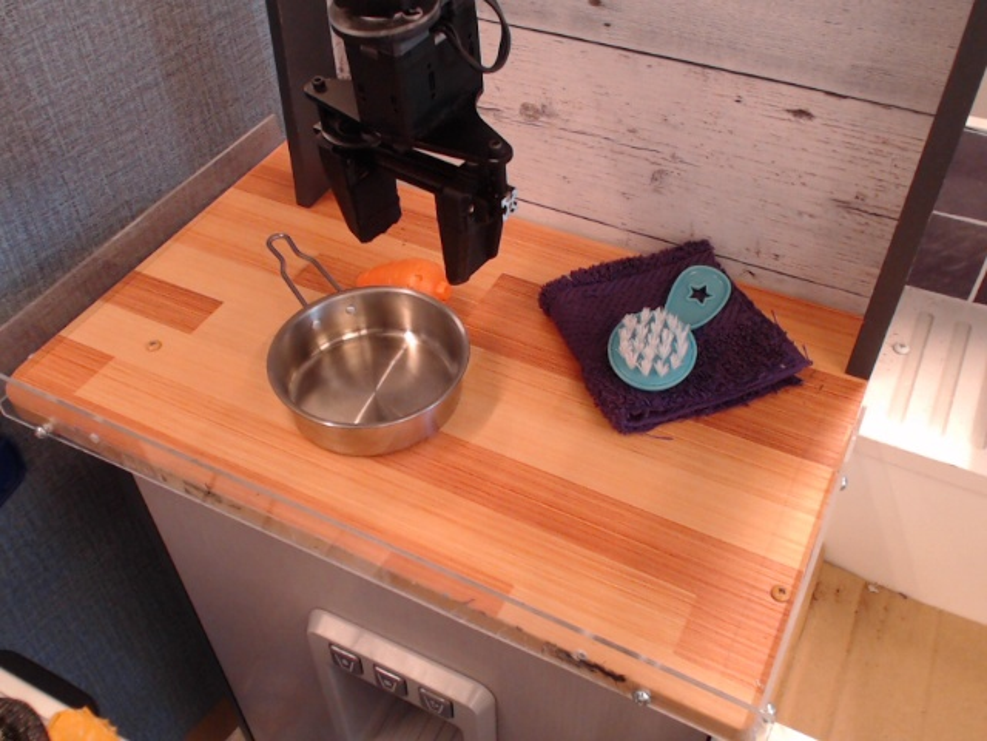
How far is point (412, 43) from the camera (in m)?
0.332
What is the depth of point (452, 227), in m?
0.366
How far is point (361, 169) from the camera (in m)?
0.398
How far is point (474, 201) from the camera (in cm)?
35.7
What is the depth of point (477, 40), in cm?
36.0
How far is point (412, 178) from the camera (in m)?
0.378
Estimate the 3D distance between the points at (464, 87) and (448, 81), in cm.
1.2
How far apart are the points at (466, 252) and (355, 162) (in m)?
0.065
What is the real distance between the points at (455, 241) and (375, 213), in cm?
6.3
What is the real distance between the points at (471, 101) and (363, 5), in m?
0.062
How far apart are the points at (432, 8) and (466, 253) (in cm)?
9.3
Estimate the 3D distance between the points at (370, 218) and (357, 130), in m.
0.041
